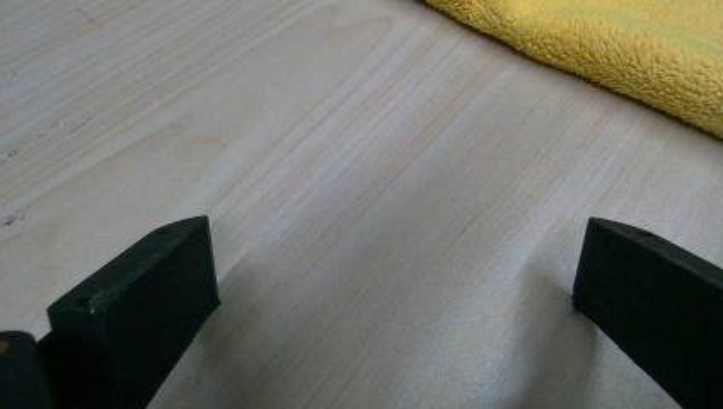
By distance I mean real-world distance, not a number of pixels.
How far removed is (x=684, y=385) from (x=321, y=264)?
78 millimetres

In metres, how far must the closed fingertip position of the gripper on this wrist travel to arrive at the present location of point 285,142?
0.044

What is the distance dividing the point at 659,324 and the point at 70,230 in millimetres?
143

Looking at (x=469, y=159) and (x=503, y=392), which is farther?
(x=469, y=159)

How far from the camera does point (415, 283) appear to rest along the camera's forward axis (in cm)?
9.9

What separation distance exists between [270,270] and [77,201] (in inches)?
2.49

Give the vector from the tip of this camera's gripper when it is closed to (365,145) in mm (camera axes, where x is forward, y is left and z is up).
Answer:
(6, 8, 26)

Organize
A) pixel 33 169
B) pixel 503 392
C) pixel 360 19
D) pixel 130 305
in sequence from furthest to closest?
1. pixel 360 19
2. pixel 33 169
3. pixel 503 392
4. pixel 130 305

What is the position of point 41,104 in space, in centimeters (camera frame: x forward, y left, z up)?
(12.6, 11.0, 3.4)

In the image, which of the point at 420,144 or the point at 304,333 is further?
the point at 420,144

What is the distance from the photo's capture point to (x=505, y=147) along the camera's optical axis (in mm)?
119

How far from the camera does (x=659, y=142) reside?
0.121 metres

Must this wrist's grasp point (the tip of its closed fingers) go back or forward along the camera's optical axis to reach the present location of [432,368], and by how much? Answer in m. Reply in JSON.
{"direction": "back", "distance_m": 0.023}

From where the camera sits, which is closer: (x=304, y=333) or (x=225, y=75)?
(x=304, y=333)

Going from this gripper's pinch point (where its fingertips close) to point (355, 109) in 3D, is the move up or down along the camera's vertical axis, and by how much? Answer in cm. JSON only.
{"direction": "up", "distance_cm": 4.0}

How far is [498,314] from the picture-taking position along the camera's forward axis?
0.096 m

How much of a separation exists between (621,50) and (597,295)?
0.087m

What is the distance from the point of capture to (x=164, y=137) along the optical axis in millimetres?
120

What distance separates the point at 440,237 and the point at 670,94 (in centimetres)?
9.0

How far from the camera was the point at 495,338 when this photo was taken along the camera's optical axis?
0.093 metres

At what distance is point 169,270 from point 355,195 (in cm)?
5.7

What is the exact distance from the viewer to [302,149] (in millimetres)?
118

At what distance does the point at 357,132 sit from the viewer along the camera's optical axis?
0.400 ft

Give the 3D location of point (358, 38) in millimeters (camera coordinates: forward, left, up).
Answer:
(142, 1, 64)

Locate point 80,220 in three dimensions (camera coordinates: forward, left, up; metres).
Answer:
(0.107, 0.082, -0.005)

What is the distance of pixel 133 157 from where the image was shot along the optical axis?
0.117 meters

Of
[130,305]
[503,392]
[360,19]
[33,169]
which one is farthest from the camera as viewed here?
[360,19]
